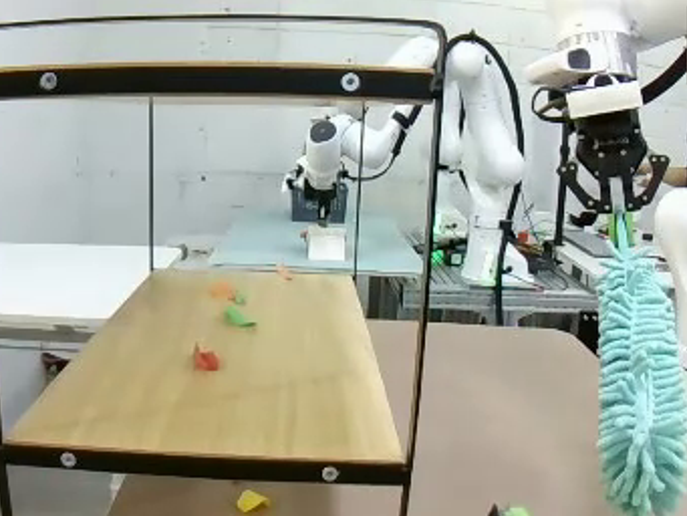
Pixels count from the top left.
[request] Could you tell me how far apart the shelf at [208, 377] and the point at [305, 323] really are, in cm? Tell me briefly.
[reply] Around 13.8 cm, point to point.
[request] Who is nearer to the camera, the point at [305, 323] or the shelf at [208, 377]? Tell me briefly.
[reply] The shelf at [208, 377] is the nearer one.
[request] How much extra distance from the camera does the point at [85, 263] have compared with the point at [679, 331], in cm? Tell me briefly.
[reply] It's 42.9 cm farther away.
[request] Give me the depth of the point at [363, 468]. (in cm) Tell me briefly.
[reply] The depth is 33.6 cm.
